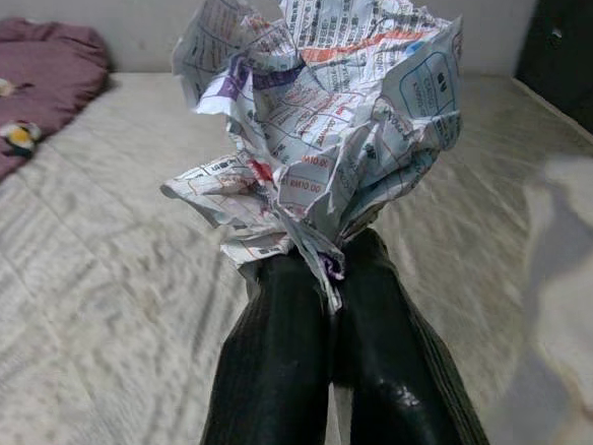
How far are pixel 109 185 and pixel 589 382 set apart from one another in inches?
28.85

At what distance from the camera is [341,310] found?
71 mm

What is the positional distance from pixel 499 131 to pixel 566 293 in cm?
64.5

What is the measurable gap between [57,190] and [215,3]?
29.32 inches

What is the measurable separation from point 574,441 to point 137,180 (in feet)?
2.347

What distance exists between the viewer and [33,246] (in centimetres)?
61.3

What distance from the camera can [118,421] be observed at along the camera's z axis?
1.322 feet

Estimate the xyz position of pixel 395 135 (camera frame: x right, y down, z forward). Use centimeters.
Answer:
(2.1, -1.8, 8.9)

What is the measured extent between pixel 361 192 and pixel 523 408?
12.51 inches

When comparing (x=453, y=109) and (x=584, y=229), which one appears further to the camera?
(x=584, y=229)

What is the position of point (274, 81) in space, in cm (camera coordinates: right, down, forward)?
(-0.6, -4.0, 11.7)

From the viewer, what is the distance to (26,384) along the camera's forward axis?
434mm

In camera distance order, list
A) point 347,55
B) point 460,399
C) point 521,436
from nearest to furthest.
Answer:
point 460,399 < point 347,55 < point 521,436

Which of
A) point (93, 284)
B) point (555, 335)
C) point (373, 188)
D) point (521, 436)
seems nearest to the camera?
point (373, 188)

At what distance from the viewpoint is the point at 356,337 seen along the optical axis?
6.4 centimetres

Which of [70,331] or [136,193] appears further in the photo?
[136,193]

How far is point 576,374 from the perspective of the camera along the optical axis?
0.315m

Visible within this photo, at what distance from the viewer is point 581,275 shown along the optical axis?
0.393 meters

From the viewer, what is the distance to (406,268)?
1.914 feet

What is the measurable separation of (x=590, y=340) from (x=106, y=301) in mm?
515

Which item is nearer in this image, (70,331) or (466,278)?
(70,331)

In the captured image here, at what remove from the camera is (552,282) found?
408 mm

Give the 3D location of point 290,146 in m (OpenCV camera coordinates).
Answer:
(-0.001, -0.018, 0.099)
